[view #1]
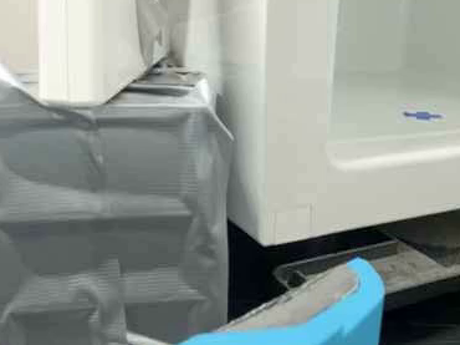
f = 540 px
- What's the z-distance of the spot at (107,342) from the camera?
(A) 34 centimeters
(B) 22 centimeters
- B
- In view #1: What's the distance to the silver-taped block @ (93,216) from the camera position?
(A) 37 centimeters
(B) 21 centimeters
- B
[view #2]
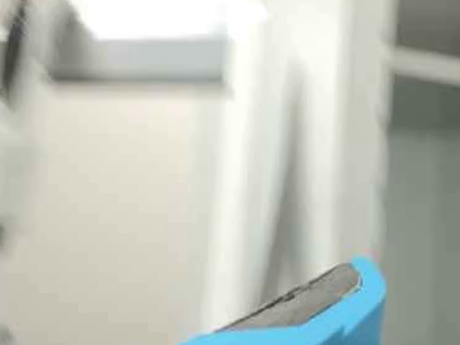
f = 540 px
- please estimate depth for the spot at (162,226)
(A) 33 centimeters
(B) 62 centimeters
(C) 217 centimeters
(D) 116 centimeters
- D
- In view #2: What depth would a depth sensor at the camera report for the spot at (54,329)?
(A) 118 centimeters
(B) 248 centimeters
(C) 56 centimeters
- A
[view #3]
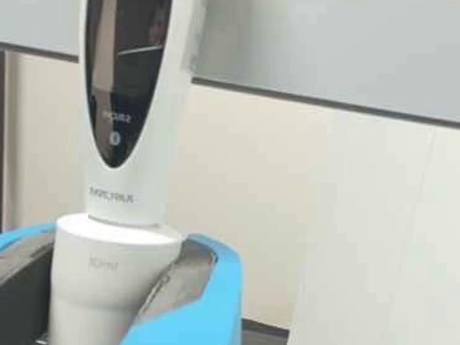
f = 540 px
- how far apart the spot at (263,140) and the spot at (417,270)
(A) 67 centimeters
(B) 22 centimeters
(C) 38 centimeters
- A
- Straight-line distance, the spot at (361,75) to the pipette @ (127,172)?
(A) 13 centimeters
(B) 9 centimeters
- B
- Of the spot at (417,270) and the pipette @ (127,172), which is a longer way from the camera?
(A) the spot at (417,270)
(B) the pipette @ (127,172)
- A
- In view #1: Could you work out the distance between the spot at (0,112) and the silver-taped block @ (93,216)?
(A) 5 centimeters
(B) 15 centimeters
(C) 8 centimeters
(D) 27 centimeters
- A
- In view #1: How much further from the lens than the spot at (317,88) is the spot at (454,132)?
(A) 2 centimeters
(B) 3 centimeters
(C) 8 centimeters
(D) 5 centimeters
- C
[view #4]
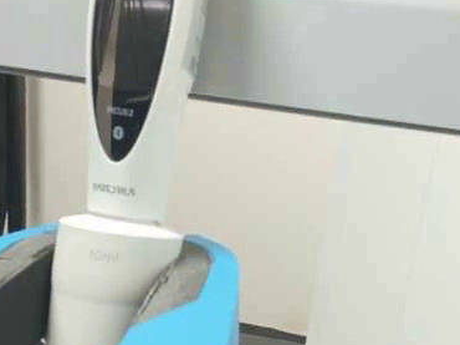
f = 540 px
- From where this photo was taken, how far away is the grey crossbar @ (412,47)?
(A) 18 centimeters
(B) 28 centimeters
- A
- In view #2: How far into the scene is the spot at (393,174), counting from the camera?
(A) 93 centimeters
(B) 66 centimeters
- B
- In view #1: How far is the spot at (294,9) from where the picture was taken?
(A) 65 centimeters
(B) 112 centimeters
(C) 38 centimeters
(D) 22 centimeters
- D
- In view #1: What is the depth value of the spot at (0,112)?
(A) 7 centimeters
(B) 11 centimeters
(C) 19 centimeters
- C
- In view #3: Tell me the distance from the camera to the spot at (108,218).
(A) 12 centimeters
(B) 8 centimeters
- A
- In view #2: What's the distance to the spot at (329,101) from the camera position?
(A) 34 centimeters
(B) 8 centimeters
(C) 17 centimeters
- A
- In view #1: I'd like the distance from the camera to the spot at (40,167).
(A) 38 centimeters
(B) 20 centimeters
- B
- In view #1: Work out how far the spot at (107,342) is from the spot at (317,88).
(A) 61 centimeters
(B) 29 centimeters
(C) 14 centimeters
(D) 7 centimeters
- C
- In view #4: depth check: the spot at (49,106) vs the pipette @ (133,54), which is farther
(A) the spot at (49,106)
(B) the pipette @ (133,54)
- A
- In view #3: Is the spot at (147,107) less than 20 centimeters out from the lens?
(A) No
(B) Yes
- B
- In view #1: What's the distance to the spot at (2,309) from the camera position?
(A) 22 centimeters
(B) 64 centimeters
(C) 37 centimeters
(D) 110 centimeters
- A
